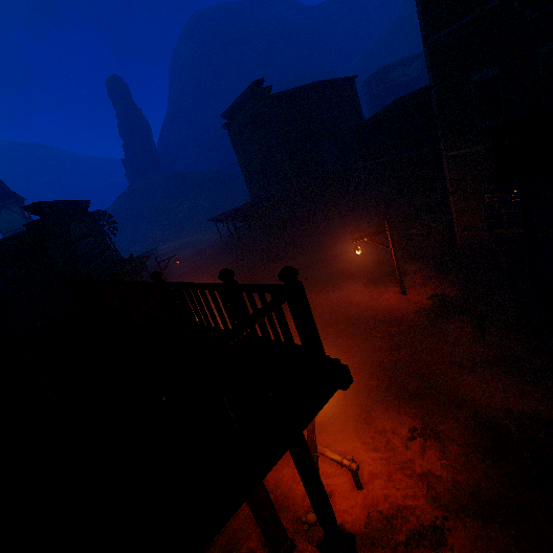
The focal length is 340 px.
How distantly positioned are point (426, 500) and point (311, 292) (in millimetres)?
12126

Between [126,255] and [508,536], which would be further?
[126,255]

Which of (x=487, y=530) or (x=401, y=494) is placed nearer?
(x=487, y=530)

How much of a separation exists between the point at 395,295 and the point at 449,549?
33.2 ft

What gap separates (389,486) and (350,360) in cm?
472

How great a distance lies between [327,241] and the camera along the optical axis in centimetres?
2697

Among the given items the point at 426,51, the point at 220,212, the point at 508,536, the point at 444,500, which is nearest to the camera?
the point at 508,536

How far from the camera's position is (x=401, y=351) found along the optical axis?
11194 mm

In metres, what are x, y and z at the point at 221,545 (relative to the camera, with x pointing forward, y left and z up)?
(6.03, 1.00, -4.87)

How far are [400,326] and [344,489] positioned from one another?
668 centimetres

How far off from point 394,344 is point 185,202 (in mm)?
64190

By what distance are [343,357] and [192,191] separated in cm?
6409

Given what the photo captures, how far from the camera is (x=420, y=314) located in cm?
1286

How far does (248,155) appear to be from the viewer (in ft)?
104

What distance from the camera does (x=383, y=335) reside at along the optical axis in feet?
40.6

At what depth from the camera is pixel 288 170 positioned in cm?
2634

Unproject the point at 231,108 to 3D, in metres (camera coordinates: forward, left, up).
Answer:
(29.92, 4.00, 15.06)

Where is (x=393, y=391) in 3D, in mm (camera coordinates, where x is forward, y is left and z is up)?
(9653, -3317, -3257)

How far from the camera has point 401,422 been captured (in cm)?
856

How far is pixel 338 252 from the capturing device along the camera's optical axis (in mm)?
23236

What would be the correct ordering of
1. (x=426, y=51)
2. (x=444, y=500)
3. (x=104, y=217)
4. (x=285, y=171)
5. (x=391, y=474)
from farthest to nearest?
(x=104, y=217) → (x=285, y=171) → (x=426, y=51) → (x=391, y=474) → (x=444, y=500)

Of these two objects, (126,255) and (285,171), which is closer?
(285,171)

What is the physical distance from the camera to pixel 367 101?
198ft
